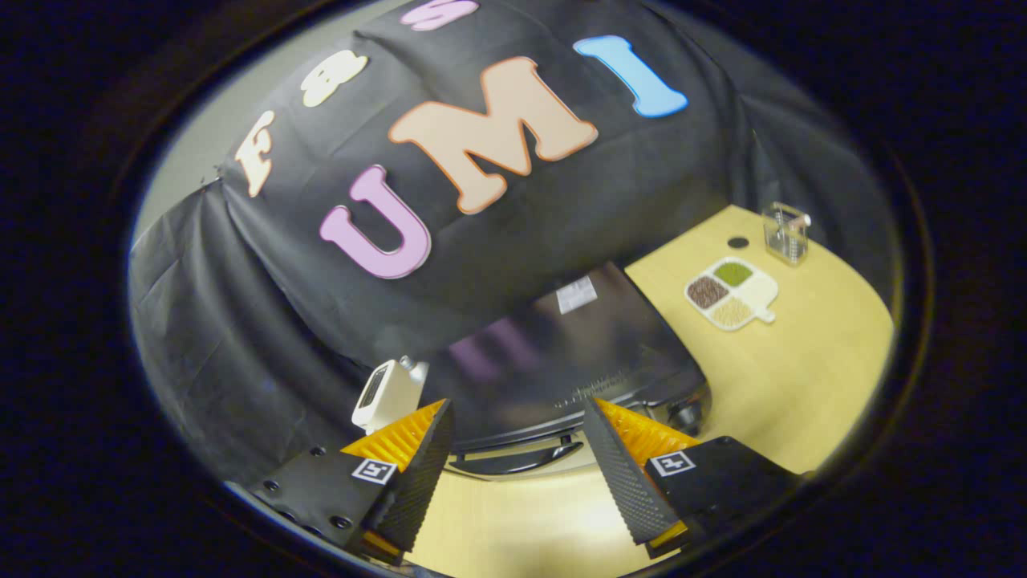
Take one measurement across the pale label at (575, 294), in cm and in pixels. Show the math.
Real size ≈ 5.2 cm
Edges: (557, 304), (593, 286)
Apparent size = √((593 − 557)² + (304 − 286)²) = 40 px
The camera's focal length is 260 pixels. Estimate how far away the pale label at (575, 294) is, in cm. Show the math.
Distance = focal length × real size / apparent size = 260 × 5.2 / 40 = 33.8 cm
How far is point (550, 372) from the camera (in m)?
0.24
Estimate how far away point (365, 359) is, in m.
0.79
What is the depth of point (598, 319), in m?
0.26
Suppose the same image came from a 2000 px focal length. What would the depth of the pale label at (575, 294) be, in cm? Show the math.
Distance = focal length × real size / apparent size = 2000 × 5.2 / 40 = 260.0 cm
